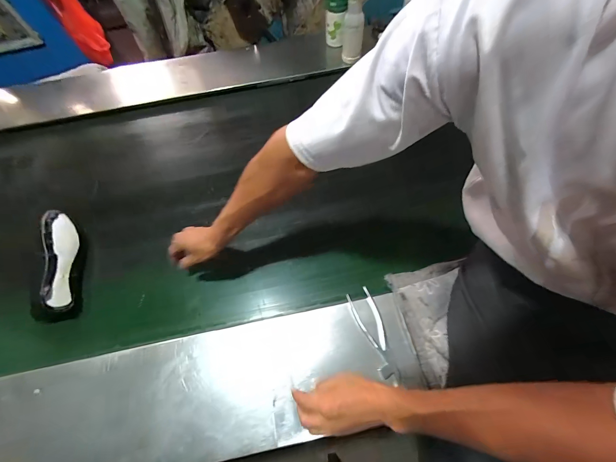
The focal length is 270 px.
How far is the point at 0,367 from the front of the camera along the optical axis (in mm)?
1256

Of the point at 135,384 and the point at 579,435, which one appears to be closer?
the point at 579,435

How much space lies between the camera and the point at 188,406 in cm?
51.2

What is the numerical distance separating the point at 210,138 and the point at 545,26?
2.654ft

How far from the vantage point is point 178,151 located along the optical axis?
32.61 inches

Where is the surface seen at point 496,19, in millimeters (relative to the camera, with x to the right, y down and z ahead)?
(119, -134, 173)

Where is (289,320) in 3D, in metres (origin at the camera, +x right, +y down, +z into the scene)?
(-0.039, 0.187, 0.572)

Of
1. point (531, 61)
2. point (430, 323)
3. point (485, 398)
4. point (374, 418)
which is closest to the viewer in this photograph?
point (531, 61)

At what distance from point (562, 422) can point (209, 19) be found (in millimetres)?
1466

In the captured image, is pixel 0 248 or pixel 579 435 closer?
pixel 579 435

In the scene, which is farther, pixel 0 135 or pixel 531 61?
pixel 0 135

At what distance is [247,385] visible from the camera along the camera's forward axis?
0.531m

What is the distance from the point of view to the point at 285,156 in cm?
39.1

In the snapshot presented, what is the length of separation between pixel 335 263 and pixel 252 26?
110.0 centimetres

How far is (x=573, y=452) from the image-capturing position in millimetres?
262

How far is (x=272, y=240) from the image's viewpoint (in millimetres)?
677

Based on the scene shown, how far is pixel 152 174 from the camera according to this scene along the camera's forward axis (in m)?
0.809

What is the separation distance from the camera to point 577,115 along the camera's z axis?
19.3 cm

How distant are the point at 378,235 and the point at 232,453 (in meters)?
0.514

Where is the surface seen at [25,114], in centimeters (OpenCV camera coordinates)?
(-128.5, -53.1, 124.3)

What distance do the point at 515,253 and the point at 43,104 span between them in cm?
178.6

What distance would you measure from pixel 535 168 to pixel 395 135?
0.417 ft

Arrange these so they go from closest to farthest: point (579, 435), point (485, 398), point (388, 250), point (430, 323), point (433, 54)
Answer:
1. point (433, 54)
2. point (579, 435)
3. point (485, 398)
4. point (430, 323)
5. point (388, 250)
